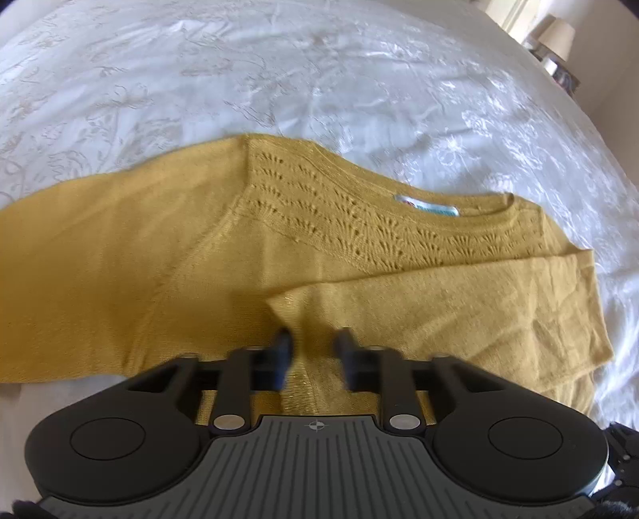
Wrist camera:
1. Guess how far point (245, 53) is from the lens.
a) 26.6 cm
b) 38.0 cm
a) 26.6 cm
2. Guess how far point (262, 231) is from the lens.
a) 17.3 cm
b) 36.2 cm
a) 17.3 cm
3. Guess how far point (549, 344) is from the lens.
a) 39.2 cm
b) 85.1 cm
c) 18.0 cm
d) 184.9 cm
c) 18.0 cm
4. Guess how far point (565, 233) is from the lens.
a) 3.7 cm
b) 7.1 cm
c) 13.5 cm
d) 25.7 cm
d) 25.7 cm
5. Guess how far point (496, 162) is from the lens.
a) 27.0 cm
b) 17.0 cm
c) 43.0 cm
a) 27.0 cm
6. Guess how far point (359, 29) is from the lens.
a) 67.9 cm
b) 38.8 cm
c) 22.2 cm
b) 38.8 cm
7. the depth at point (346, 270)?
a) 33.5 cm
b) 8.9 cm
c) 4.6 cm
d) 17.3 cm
d) 17.3 cm
